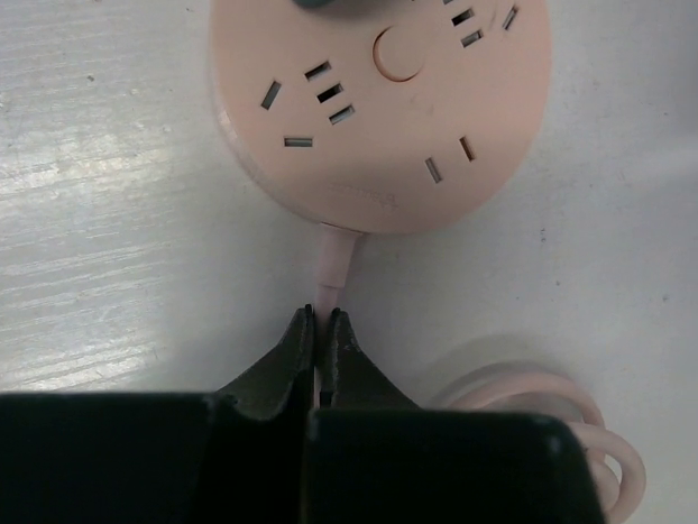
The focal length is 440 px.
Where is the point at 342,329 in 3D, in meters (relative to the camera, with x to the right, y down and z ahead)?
(-0.002, 0.019, 0.122)

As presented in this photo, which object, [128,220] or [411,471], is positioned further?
[128,220]

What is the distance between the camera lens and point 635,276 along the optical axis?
193mm

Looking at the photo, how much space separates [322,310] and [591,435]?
0.370 feet

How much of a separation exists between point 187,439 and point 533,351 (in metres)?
0.18

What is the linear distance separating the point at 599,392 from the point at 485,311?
74 mm

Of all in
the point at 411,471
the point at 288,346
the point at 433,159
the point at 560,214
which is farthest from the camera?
the point at 560,214

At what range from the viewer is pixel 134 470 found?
0.03 metres

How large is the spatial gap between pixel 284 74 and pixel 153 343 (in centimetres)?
9.2

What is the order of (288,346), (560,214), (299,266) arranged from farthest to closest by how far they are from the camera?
(560,214) → (299,266) → (288,346)

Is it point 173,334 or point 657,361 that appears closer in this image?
point 173,334

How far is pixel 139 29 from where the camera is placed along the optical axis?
0.13 metres

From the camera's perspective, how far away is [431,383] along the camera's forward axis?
0.558 feet

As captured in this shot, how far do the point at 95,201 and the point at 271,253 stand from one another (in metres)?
0.06

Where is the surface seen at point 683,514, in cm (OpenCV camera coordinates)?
(17.0, 12.8, 22.2)

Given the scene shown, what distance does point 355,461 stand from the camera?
0.03 meters

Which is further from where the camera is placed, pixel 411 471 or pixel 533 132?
pixel 533 132

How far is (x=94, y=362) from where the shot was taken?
0.444 ft

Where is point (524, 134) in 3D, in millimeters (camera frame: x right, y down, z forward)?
(53, -39, 133)

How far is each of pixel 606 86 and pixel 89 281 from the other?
0.664 feet

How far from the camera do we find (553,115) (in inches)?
6.73

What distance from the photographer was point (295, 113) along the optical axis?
11.6cm

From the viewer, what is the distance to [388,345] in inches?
6.42
